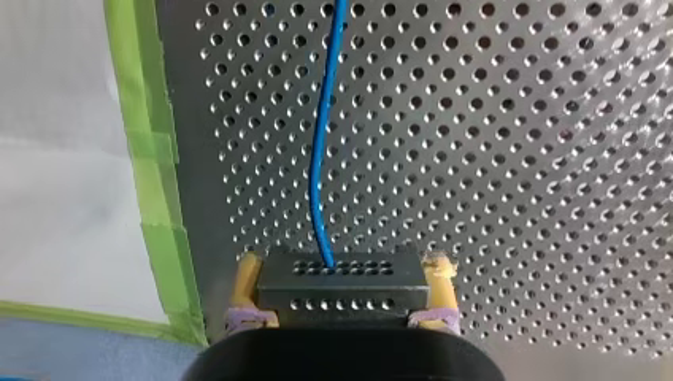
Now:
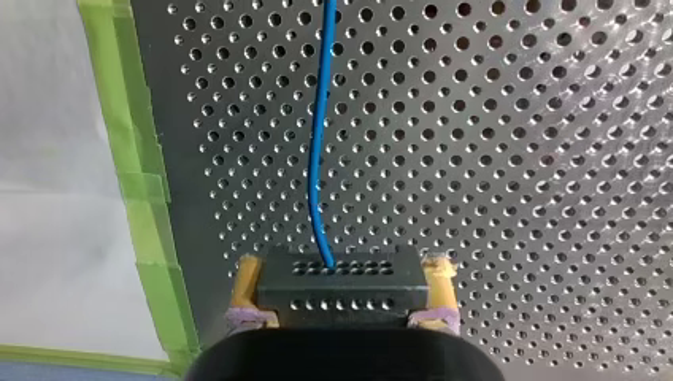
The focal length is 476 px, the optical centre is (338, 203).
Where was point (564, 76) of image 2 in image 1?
[591, 47]
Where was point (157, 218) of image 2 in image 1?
[165, 179]
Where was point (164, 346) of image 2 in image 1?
[165, 309]
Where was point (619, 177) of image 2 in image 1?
[639, 155]
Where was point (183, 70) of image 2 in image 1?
[197, 25]
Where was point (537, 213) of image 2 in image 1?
[551, 190]
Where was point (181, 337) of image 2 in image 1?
[183, 300]
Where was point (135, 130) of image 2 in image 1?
[145, 87]
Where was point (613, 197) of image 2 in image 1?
[630, 176]
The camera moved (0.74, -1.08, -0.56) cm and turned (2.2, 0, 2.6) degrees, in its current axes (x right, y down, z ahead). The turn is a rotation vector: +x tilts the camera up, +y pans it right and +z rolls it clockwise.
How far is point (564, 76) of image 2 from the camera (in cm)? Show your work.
Match in image 1: (591, 47)
Lens distortion: small
Without the rotation = (591, 47) rotated by (-2.2, 0, -2.6) degrees = (581, 56)
Disparity in y = 56 - 76 = -20 px
Pixels from centre = 56 - 203 = -147 px
Depth = (focal length × move down - pixels from centre × move ahead) / disparity = (476 × (-1.08) - (-147) × (-0.56)) / (-20) = (-514.08 - 82.32) / (-20) = -596.4 / (-20) = 29.8 cm
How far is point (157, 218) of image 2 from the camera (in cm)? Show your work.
Match in image 1: (165, 179)
Lens distortion: small
Without the rotation = (165, 179) rotated by (-2.2, 0, -2.6) degrees = (165, 205)
Disparity in y = 205 - 218 = -13 px
Pixels from centre = 205 - 203 = 2 px
Depth = (focal length × move down - pixels from centre × move ahead) / disparity = (476 × (-1.08) - 2 × (-0.56)) / (-13) = (-514.08 - (-1.12)) / (-13) = -512.96 / (-13) = 39.5 cm
